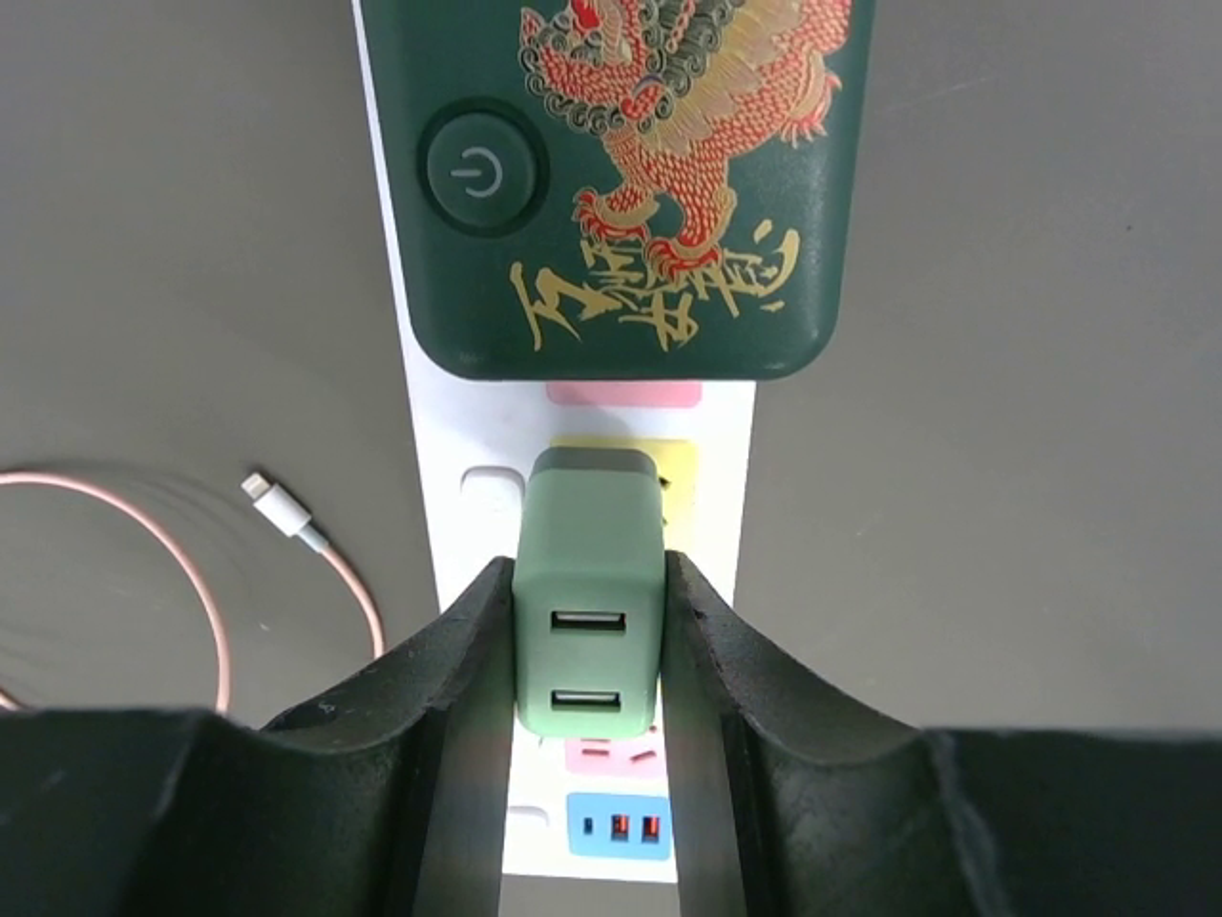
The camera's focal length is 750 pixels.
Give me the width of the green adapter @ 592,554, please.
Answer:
Around 0.9in, I'd say.
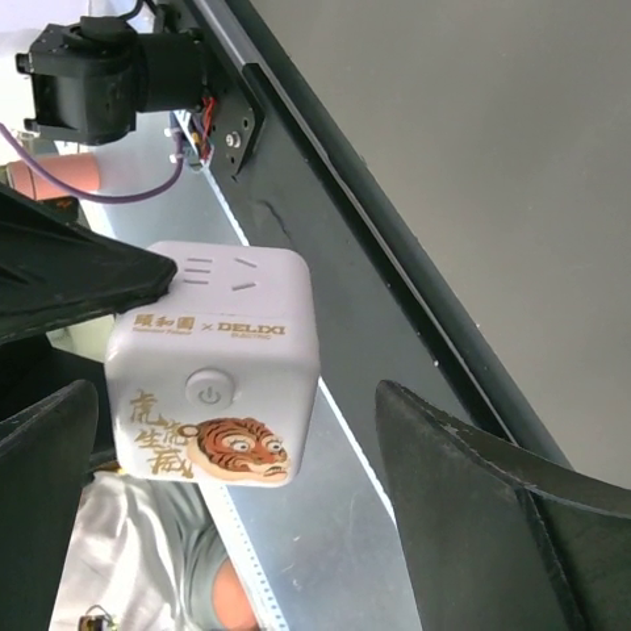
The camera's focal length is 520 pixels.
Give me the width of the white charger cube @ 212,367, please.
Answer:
Around 2.1in, I'd say.
